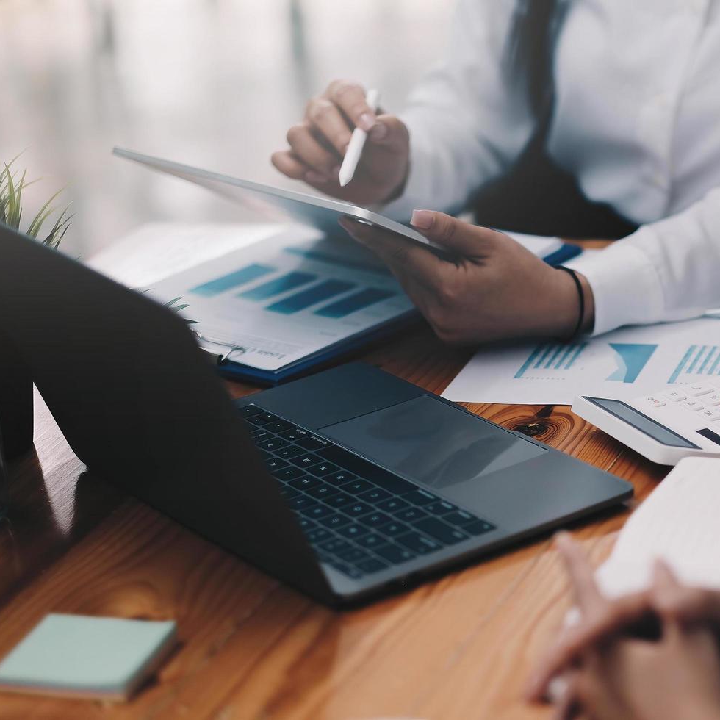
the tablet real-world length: 23 centimetres
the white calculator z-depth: 96 centimetres
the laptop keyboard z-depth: 89 centimetres
